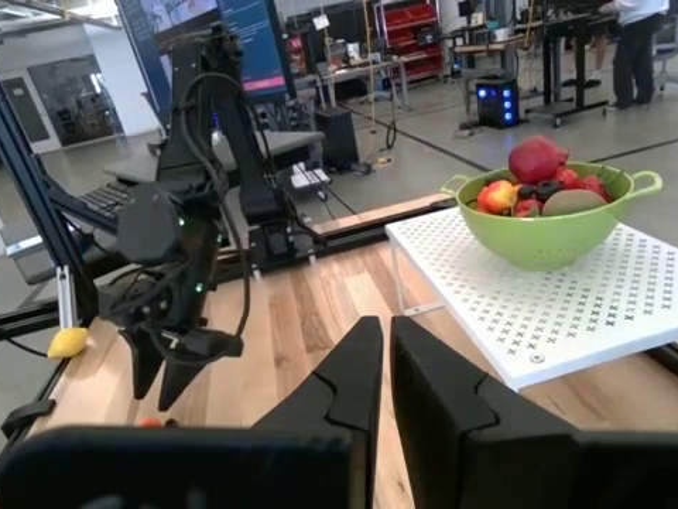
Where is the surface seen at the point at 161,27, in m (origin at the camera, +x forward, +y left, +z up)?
(1.233, 0.472, 0.604)

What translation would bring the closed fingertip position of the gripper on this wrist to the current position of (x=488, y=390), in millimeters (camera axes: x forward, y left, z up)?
(-40, -10, -1)

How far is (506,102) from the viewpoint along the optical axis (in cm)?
427.1

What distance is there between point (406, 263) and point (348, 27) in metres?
4.43

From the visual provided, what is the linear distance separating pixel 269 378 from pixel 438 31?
204.26 inches

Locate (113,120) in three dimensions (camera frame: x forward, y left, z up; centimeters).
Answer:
(462.1, 224.5, 133.1)

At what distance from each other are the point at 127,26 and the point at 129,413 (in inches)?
47.49

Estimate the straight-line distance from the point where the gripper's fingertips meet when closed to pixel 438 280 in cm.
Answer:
35.1

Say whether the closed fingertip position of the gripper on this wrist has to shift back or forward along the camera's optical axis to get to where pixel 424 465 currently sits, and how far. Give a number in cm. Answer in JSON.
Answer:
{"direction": "back", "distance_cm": 3.1}

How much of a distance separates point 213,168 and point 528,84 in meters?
4.99

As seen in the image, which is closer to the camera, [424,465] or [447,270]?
[424,465]

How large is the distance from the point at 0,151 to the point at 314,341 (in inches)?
22.25

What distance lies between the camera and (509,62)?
4421 mm

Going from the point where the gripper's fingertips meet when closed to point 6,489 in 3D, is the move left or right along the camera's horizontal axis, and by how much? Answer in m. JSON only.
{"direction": "left", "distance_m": 0.039}

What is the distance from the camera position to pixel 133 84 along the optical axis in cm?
451.7

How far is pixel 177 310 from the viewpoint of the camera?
476mm

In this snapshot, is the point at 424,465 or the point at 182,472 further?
the point at 424,465

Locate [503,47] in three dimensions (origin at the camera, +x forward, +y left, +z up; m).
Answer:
(4.322, -1.557, 1.955)

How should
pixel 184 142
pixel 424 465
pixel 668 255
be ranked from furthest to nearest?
pixel 184 142, pixel 668 255, pixel 424 465

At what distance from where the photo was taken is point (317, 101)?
4.60m

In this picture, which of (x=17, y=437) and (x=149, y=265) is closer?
(x=149, y=265)

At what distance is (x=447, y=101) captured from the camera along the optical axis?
5447mm

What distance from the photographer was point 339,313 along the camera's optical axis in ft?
2.28

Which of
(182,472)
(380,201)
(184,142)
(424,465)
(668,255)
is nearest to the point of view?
(182,472)

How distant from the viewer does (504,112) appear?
169.77 inches

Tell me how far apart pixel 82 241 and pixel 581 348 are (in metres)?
0.96

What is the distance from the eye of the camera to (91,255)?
0.95 m
